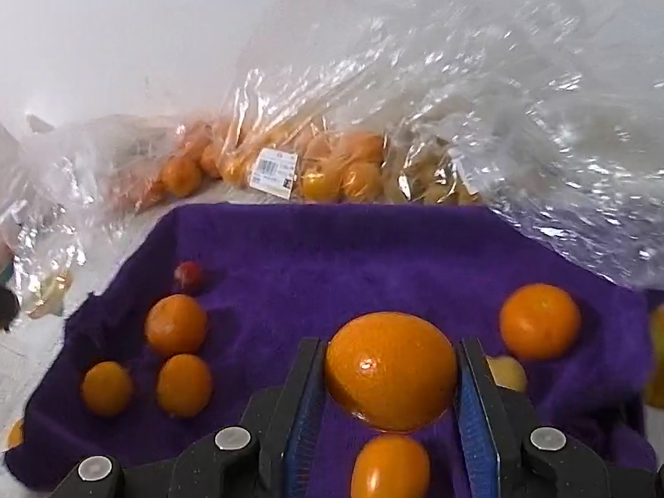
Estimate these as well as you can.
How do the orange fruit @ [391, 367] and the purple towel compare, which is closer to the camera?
The orange fruit
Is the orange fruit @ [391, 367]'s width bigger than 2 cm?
Yes
